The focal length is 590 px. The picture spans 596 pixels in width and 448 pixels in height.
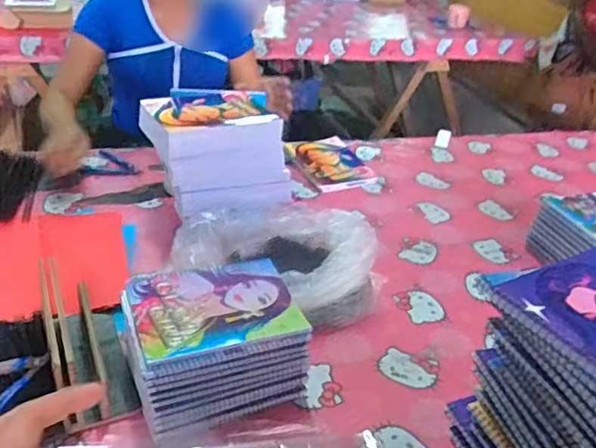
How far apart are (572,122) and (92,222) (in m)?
2.192

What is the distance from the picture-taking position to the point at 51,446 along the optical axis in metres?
0.663

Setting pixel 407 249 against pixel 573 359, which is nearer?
pixel 573 359

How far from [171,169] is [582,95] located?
2073 millimetres

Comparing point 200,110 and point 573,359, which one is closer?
point 573,359

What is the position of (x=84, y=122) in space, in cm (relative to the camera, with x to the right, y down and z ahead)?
(-52.8, -25.2, 144.7)

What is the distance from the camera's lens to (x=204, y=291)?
0.752 meters

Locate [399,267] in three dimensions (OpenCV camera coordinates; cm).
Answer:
(18.2, 7.8, 104.8)

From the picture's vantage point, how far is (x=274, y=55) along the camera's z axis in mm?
2334

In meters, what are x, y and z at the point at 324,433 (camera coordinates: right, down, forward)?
(0.033, 0.261, 0.730)

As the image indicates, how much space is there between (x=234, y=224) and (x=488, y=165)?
0.778 metres

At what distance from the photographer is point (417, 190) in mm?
1306

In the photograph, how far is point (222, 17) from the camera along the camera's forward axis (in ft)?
5.322

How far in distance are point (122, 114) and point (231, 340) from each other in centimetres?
93.1

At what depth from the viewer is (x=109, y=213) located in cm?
109.8

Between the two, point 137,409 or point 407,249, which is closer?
point 137,409

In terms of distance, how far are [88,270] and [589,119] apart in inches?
89.14

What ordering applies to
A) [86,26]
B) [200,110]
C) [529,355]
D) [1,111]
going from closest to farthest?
1. [529,355]
2. [200,110]
3. [86,26]
4. [1,111]

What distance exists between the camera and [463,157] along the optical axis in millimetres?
1488

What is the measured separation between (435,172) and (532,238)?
0.351 metres

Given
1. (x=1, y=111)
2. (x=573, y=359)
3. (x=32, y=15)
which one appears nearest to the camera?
(x=573, y=359)

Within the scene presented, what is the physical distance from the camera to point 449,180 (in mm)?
1365

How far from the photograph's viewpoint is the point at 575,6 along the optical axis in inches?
87.51
